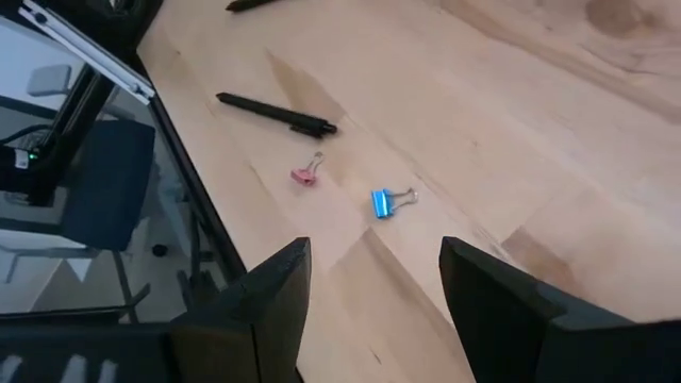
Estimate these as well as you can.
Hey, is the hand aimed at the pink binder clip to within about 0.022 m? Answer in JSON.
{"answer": false}
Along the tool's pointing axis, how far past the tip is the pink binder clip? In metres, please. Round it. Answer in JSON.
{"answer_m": 0.13}
